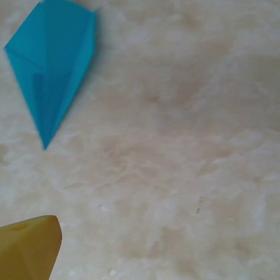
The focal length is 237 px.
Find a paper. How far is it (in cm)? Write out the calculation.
Location: (53, 58)
Edges: (5, 47), (80, 85)
Size in the image = sqrt((80 - 5)**2 + (85 - 47)**2) = 84 px
Actual size ~ 10.8 cm
Distance from the camera = focal length * actual size / size in the image = 237 * 10.8 / 84 = 30.5 cm
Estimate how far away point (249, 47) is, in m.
0.335
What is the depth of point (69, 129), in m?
0.307
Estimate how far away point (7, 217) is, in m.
0.283
